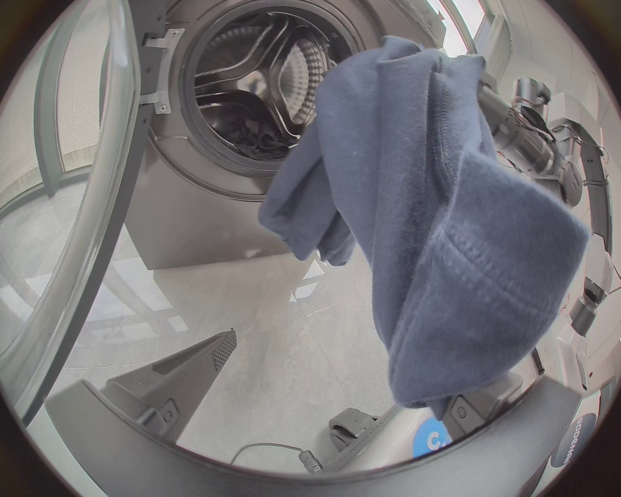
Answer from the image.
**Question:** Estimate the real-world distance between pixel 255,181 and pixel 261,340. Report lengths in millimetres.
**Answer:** 369 mm

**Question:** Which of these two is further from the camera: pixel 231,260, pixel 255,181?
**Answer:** pixel 231,260

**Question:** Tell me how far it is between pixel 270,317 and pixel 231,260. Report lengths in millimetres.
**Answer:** 210 mm

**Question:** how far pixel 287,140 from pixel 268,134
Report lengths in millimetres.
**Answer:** 47 mm

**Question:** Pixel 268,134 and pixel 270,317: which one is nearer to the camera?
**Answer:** pixel 268,134

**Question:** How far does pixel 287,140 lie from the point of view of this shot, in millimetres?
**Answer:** 348 mm

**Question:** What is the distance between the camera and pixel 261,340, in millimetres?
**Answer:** 372 mm

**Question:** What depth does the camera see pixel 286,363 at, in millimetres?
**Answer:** 354 mm

